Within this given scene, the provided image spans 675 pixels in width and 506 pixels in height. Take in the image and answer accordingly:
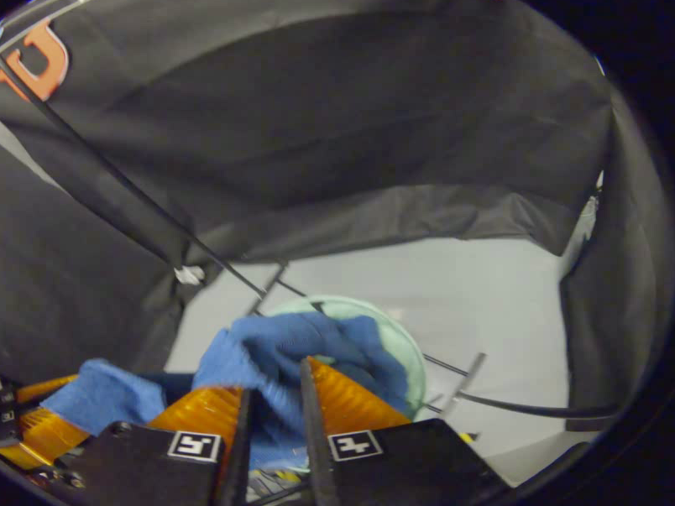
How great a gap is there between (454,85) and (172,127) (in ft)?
2.31

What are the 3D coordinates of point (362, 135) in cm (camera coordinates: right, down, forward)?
(7.8, -33.8, 63.2)

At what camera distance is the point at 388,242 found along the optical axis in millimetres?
1081

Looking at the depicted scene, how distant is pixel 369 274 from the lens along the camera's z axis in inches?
42.04

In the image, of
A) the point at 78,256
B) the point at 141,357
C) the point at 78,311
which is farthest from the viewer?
the point at 141,357

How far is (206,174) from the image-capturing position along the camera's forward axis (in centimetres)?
65.0

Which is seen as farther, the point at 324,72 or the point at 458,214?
the point at 458,214

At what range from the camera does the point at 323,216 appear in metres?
0.92

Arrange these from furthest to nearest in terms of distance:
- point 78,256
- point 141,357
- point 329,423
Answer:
point 141,357 → point 78,256 → point 329,423

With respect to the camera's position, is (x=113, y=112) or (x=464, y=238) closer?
(x=113, y=112)

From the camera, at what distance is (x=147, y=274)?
0.70 meters

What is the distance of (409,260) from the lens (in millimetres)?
1050

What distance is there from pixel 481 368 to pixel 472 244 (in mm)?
529

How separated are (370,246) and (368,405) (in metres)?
1.01

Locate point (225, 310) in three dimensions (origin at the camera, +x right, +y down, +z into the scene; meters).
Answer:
(-0.390, 0.232, 0.871)

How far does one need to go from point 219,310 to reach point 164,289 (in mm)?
219

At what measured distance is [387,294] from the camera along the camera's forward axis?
1002 mm

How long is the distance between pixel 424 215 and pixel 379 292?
37.2 centimetres

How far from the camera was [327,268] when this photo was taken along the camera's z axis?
113.5 cm

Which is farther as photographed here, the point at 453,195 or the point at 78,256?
the point at 453,195

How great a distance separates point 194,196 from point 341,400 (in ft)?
2.62

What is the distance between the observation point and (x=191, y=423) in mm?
70

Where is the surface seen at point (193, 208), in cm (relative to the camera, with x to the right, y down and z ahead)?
(-45.3, -16.7, 76.0)
